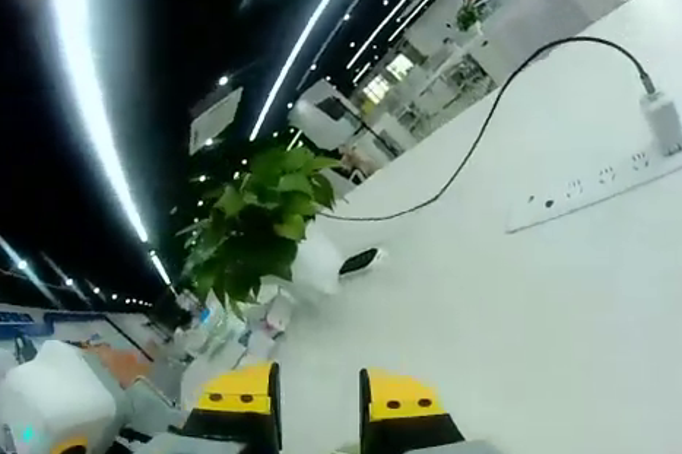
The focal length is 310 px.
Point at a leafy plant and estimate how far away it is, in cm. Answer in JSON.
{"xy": [248, 237], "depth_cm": 53.1}
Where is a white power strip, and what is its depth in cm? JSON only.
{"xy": [567, 197], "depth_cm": 25.1}
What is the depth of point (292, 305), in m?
0.74
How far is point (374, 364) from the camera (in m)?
0.33
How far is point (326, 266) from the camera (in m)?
0.65
